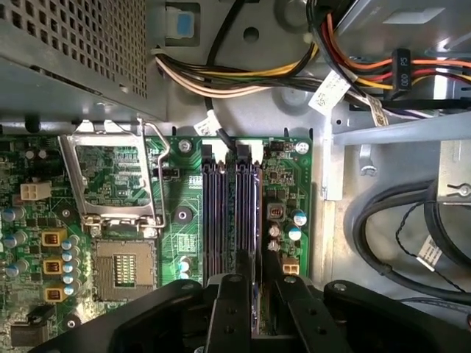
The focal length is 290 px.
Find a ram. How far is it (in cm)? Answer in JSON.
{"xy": [255, 220], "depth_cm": 16.6}
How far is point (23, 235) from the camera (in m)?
0.185
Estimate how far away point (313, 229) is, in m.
0.196
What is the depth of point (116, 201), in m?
0.183
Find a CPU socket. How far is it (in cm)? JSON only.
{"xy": [125, 268], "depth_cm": 18.8}
